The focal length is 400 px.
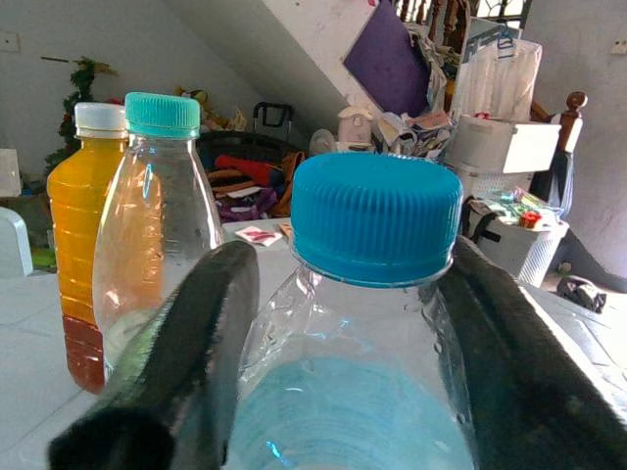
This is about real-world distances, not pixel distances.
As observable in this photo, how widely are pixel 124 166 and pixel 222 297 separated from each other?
5.24 inches

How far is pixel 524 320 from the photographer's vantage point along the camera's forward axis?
0.063 metres

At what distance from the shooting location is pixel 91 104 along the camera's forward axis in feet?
0.748

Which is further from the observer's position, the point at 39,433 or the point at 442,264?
the point at 39,433

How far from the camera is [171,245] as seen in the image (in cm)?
17.8

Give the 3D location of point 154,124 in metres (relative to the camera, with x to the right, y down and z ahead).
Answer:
(-0.066, -0.044, 0.168)

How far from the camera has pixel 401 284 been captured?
69 millimetres

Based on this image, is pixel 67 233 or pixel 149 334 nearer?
pixel 149 334

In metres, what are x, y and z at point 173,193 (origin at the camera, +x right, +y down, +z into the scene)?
(-0.061, -0.016, 0.176)

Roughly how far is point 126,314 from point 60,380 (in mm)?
155

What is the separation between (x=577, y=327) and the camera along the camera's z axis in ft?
1.618

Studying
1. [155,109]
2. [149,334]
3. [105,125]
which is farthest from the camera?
[105,125]

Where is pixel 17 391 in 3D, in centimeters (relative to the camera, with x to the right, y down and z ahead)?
(-20.3, 11.2, 27.4)

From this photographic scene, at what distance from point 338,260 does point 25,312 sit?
1.297 ft

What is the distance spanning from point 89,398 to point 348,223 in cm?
28.9

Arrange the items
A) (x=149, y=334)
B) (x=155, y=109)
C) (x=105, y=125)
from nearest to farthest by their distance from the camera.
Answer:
(x=149, y=334), (x=155, y=109), (x=105, y=125)

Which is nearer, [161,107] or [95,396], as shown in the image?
[161,107]

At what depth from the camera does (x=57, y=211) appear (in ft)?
0.777

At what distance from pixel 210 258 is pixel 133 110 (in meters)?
0.114

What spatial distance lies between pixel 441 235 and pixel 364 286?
16 mm

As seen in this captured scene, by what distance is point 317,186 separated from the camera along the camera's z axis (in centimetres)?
7.0

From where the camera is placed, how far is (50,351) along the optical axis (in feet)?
1.031

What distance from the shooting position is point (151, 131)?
0.554 ft
